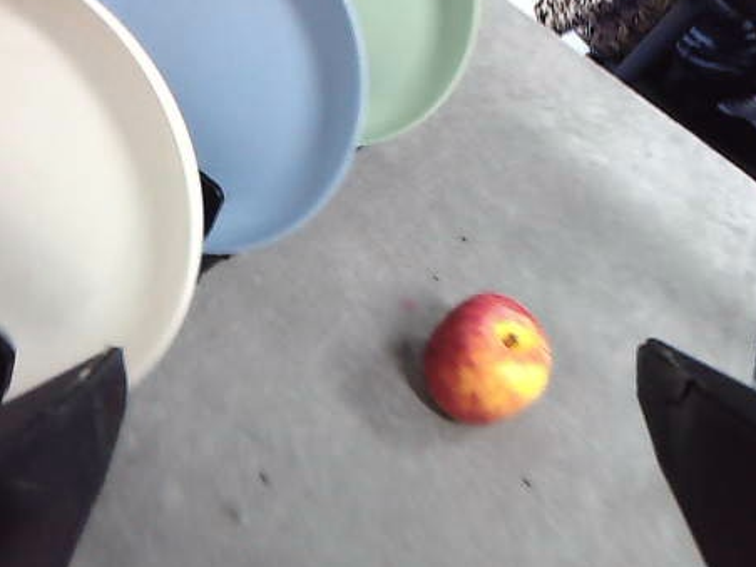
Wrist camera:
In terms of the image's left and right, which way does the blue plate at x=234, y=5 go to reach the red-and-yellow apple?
Right
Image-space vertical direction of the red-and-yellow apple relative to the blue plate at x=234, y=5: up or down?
Down
